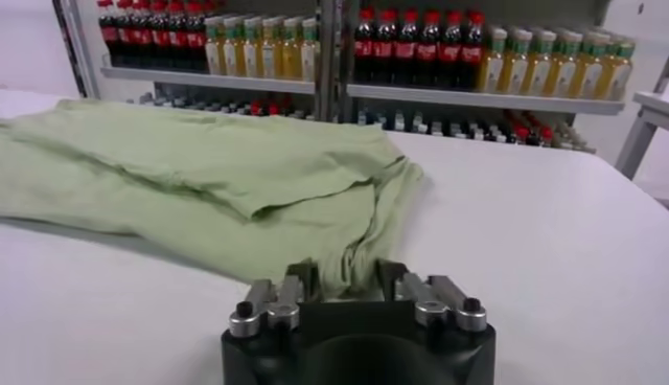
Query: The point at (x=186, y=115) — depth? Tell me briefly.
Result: Around 524 millimetres.
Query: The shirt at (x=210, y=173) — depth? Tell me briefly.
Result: Around 342 millimetres.
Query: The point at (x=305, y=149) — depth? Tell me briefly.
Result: Around 411 millimetres.
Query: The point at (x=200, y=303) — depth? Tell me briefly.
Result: Around 209 millimetres.
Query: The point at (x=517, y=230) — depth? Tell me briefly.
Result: Around 284 millimetres.
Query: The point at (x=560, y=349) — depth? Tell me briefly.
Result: Around 183 millimetres.
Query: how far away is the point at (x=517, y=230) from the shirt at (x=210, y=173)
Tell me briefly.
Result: The distance is about 288 millimetres.
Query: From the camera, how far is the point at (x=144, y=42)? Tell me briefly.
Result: Its depth is about 1277 millimetres.
